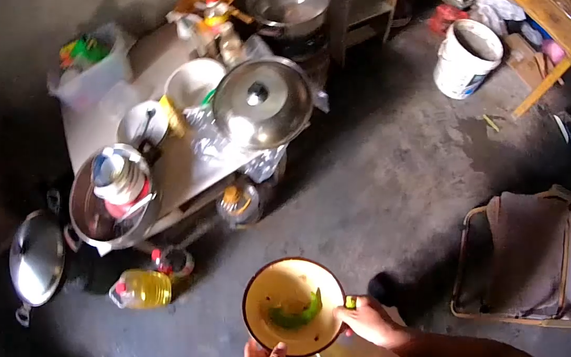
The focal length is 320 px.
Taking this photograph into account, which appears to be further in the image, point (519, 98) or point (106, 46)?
point (519, 98)

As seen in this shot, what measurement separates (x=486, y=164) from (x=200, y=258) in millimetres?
1526

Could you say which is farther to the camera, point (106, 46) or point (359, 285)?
point (359, 285)

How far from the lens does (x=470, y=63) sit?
1383mm

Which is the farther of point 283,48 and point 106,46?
point 283,48

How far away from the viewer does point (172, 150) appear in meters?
1.02

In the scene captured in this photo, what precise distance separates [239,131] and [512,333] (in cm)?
135.5

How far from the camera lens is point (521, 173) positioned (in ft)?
4.93

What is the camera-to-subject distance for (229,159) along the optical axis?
97.8cm

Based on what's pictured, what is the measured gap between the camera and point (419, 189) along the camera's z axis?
4.818ft

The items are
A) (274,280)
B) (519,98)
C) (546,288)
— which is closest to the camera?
(274,280)

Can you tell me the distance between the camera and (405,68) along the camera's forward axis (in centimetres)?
168.8

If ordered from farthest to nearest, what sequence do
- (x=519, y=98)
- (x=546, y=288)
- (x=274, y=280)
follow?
(x=519, y=98)
(x=546, y=288)
(x=274, y=280)

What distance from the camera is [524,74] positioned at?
141.9 cm

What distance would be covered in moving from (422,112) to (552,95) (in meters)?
1.12

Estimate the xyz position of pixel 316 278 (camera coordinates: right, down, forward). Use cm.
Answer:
(6.1, 19.6, 60.6)

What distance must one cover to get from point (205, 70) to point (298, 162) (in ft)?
2.52

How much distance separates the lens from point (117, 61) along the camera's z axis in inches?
40.01

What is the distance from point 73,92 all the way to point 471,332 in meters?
1.91

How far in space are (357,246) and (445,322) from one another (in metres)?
0.56

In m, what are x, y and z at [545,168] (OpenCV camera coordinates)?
(1.615, -0.062, 1.514)

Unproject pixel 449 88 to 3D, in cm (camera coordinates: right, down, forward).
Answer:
(90.7, -49.9, 156.9)

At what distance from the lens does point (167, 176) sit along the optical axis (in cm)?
100.9
